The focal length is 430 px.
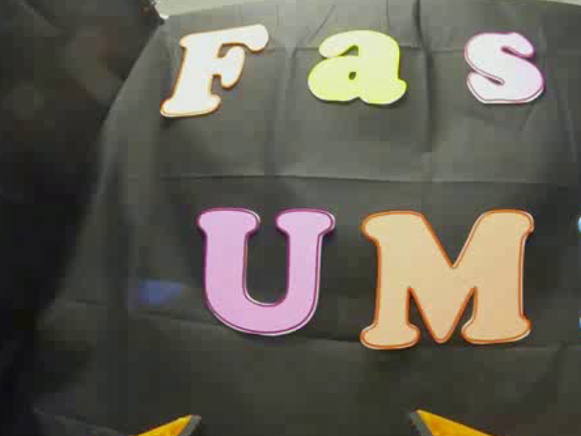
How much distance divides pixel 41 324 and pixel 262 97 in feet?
2.721

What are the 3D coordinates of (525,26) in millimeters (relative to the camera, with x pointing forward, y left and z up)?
(809, -580, 545)

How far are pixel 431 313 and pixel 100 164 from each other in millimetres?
873

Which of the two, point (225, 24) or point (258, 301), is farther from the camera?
point (225, 24)

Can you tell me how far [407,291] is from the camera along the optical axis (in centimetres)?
75.2

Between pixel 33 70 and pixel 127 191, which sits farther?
pixel 127 191

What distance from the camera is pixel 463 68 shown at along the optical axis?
83.7 cm

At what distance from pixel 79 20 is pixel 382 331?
992 millimetres

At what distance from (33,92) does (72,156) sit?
0.236m

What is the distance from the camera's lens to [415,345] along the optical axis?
0.723 metres

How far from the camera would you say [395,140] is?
2.763ft

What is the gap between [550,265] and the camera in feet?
2.237

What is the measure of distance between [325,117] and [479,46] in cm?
43.0

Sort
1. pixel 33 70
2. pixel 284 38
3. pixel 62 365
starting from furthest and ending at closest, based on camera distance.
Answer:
pixel 284 38, pixel 62 365, pixel 33 70

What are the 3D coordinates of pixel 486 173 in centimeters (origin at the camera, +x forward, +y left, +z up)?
(76.4, -39.3, 10.2)

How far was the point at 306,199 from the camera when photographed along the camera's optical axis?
86.3 cm

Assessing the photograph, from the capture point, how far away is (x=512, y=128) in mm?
767

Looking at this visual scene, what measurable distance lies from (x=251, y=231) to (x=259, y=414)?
44.3 centimetres

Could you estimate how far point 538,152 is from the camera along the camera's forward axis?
0.737 meters

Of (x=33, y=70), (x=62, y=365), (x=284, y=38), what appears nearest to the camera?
(x=33, y=70)

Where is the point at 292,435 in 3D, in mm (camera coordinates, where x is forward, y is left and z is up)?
(744, 0, -506)

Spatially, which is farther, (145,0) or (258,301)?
(145,0)

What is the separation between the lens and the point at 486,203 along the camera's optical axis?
2.460ft
